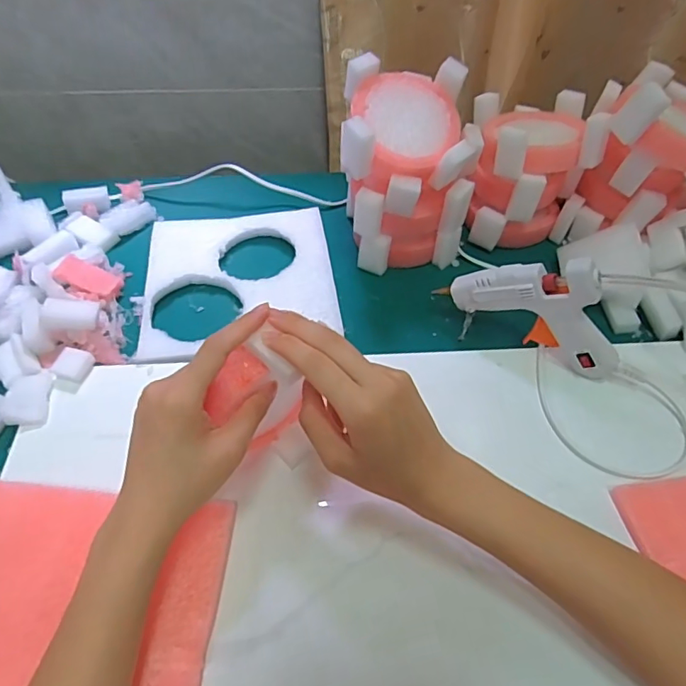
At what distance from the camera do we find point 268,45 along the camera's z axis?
65.6 centimetres

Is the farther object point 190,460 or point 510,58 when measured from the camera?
point 510,58

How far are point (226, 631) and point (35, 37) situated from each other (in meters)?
0.673

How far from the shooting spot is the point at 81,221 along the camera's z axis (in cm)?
55.1

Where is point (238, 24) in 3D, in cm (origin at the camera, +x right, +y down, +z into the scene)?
(-12.7, -38.8, 63.2)

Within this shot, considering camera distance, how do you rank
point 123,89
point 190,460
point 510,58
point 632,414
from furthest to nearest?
1. point 123,89
2. point 510,58
3. point 632,414
4. point 190,460

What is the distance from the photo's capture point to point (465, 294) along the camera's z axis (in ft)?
1.462

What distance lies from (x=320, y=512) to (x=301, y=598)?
0.055 meters

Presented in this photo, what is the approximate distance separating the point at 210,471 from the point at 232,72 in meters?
0.560

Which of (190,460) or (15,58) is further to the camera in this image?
(15,58)

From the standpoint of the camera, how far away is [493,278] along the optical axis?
0.423 m

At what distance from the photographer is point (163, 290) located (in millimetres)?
492

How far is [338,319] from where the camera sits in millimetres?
475

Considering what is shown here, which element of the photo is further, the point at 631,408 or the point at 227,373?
the point at 631,408

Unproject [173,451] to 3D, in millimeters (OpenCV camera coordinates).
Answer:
(-89, 57, 282)

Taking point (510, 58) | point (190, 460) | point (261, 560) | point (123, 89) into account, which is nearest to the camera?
point (190, 460)

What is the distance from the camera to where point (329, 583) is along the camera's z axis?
13.55 inches

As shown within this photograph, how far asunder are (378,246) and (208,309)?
17.2cm

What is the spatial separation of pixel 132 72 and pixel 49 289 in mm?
342

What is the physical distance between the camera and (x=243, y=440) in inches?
12.17

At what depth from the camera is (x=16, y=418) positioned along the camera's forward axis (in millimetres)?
408

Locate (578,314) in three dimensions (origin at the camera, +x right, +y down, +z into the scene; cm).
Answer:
(18.4, -2.3, 40.7)

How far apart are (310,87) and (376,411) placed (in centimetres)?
55.9
